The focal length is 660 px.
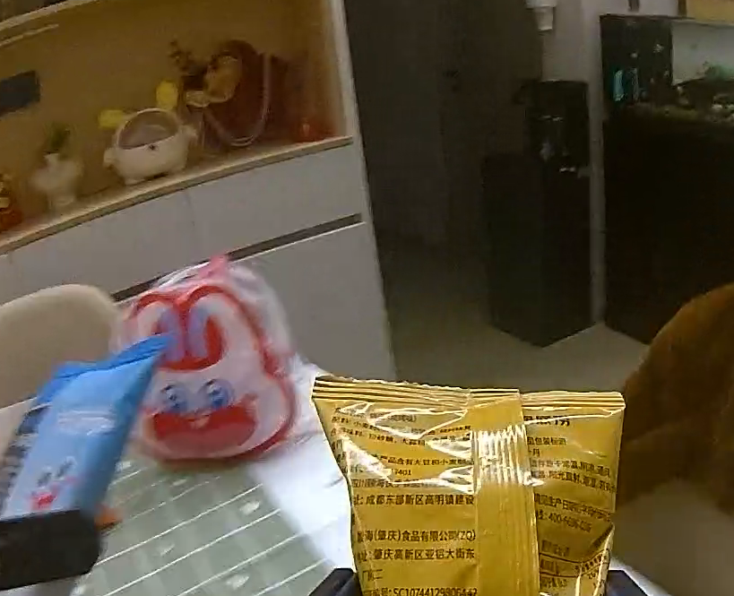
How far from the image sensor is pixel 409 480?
128mm

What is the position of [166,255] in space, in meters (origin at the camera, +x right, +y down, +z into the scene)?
(-0.457, -0.107, 1.482)

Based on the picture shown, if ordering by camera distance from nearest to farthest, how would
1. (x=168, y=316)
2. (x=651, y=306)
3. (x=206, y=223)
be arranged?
(x=168, y=316)
(x=206, y=223)
(x=651, y=306)

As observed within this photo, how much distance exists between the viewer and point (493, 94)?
2759mm

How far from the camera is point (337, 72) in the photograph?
1.55 m

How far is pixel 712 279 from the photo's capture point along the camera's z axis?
202.1cm

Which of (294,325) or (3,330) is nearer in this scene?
(3,330)

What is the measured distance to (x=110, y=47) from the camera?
5.035 ft

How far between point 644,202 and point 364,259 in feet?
3.68

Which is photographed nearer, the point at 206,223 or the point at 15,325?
the point at 15,325

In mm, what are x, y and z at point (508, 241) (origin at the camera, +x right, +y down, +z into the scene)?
(541, -226, 2559)

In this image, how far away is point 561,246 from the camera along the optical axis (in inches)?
97.07

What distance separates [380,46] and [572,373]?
74.74 inches

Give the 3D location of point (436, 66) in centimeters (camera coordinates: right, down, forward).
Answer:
(30.5, -114.5, 315.1)

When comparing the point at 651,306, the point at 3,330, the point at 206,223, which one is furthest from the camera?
the point at 651,306

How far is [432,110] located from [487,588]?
10.861 feet

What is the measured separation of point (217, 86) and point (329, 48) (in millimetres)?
323

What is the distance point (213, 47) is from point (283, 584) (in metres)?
1.49

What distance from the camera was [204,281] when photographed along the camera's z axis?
2.238 ft

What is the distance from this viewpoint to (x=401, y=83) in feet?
10.65

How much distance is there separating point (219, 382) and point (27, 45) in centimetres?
126.8

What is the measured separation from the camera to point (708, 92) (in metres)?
1.98

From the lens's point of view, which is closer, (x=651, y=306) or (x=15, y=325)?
(x=15, y=325)
